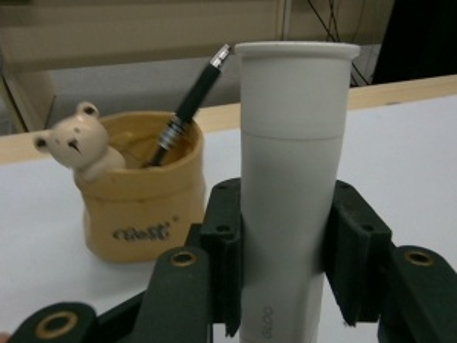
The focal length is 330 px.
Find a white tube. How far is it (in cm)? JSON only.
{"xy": [278, 220], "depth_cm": 8.1}
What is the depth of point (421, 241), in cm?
24.3
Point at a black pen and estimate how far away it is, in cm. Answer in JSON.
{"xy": [182, 118], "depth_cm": 20.6}
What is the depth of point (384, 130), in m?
0.370
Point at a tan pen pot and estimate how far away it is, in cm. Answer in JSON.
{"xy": [143, 201], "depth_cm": 18.2}
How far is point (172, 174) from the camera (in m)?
0.179
